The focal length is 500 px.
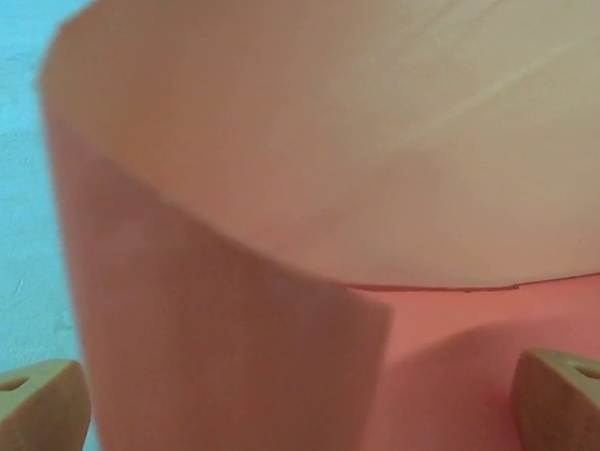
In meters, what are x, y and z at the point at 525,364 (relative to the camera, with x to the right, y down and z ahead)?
(0.041, 0.025, 0.092)

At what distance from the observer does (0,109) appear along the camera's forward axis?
30.9cm

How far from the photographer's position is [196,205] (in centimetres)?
14.0

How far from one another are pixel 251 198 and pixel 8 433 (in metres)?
0.084

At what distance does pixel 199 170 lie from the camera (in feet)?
0.471

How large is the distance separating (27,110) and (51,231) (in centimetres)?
9.9

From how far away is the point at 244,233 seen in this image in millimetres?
140

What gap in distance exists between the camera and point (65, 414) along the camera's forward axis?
0.289ft

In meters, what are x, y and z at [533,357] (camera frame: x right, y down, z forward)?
(0.042, 0.023, 0.089)

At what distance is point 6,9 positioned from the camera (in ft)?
1.201

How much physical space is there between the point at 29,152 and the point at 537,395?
0.300 meters

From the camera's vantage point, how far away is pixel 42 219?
26.9cm

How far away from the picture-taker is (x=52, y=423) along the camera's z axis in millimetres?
84

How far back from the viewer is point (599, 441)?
72 mm

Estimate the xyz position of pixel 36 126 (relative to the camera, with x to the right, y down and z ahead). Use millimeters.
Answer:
(-168, -63, 306)

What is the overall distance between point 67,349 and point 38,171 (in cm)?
11.4
